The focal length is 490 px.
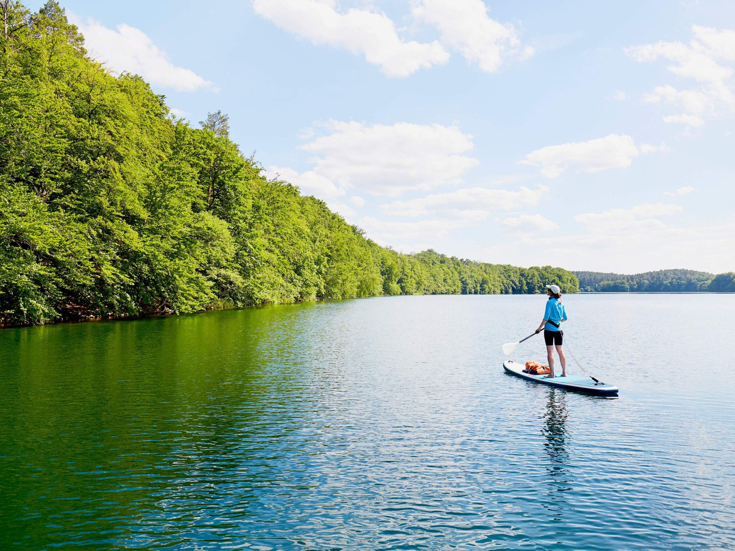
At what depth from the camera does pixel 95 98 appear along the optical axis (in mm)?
39017

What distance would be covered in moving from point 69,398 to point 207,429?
539cm

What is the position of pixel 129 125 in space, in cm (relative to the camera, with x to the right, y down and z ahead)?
(-1971, -1245, 4088)

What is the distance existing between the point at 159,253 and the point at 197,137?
21.2 m

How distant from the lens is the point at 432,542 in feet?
20.5

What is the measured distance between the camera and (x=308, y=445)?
10380mm

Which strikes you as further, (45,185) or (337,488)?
(45,185)

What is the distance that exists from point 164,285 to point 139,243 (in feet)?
19.8

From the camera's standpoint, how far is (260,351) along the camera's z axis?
24399mm

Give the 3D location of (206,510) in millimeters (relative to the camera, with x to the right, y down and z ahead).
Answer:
(-2369, 3464, 7237)

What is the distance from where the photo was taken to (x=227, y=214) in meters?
58.1

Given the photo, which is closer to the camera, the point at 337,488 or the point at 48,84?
the point at 337,488

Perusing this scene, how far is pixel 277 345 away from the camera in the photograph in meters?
26.9

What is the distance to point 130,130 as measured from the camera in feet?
135

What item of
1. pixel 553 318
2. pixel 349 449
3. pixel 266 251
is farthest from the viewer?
pixel 266 251

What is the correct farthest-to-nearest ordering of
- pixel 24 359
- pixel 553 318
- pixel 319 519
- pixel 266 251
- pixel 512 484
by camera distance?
pixel 266 251 > pixel 24 359 > pixel 553 318 > pixel 512 484 > pixel 319 519

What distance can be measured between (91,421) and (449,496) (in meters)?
8.87

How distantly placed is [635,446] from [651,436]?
3.62 ft

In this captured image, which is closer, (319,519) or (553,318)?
(319,519)

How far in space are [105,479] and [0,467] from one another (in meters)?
2.15

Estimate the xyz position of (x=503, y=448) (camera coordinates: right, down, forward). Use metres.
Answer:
(2.87, 3.64, 10.17)

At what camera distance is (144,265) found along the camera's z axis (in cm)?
4053

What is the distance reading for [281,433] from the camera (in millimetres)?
11275
